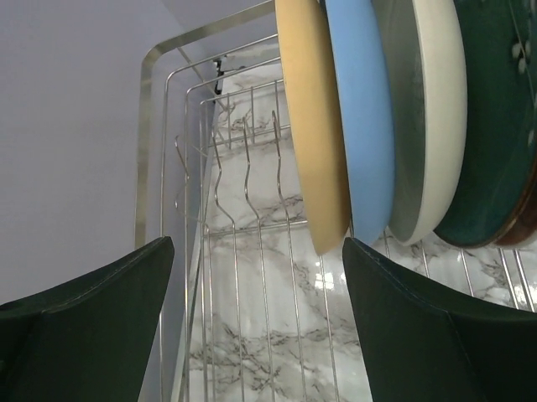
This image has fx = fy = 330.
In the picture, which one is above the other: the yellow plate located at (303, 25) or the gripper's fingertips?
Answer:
The yellow plate located at (303, 25)
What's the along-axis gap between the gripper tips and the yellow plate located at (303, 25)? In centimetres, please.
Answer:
Around 9.4 centimetres
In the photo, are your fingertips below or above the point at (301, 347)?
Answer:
Above
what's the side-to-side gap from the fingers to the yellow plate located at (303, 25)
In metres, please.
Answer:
Right by 0.023 metres
